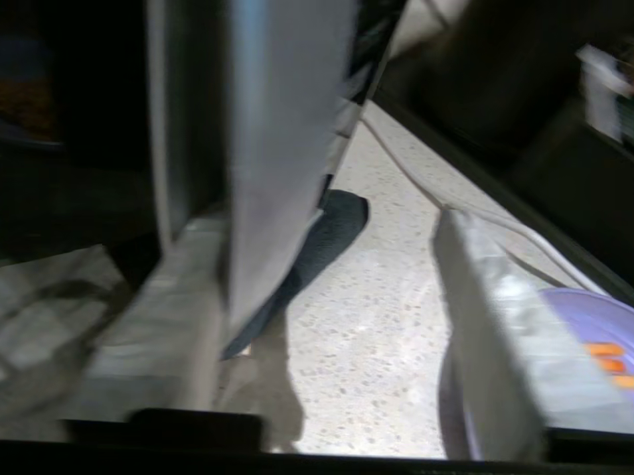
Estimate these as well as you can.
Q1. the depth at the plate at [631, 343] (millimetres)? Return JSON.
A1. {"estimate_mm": 304}

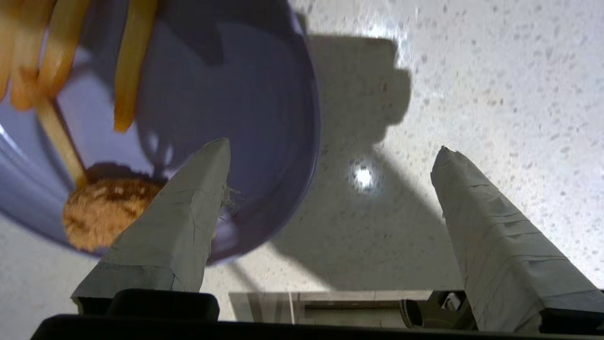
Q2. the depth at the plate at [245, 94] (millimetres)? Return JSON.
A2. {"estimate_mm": 160}

